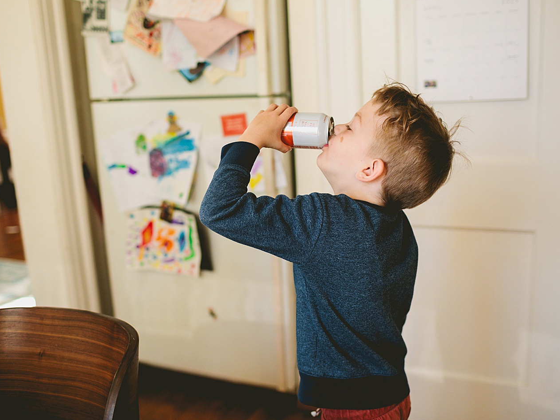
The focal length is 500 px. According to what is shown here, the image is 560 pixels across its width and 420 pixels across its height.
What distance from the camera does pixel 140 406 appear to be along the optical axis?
6.48 feet

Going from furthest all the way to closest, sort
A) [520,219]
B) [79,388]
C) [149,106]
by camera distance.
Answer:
[149,106] > [520,219] > [79,388]

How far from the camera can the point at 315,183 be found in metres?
1.71

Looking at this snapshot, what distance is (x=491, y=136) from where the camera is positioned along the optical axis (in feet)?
4.97

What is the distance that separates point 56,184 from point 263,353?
105 centimetres

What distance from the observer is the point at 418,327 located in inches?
67.9

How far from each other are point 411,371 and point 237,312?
67 cm

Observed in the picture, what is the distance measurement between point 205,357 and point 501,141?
1.34 meters

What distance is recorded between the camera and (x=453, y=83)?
1512 millimetres

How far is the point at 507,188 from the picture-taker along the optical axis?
1529mm

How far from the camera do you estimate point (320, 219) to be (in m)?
0.84

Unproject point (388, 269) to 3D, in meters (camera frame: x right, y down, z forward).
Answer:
(0.20, 0.11, 0.92)

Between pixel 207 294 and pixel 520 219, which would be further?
pixel 207 294

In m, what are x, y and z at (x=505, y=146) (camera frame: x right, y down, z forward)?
(0.68, -0.19, 1.51)

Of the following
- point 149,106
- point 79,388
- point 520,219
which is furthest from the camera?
point 149,106

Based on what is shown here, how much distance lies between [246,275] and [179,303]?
1.08ft

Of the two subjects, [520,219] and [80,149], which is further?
[80,149]

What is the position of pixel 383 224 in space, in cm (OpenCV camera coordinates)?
(19, 3, 89)

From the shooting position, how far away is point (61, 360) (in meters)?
0.92

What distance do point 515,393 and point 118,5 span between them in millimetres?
1919

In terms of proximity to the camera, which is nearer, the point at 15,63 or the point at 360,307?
the point at 360,307

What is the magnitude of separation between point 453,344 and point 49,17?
1891 mm

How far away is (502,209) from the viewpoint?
155cm
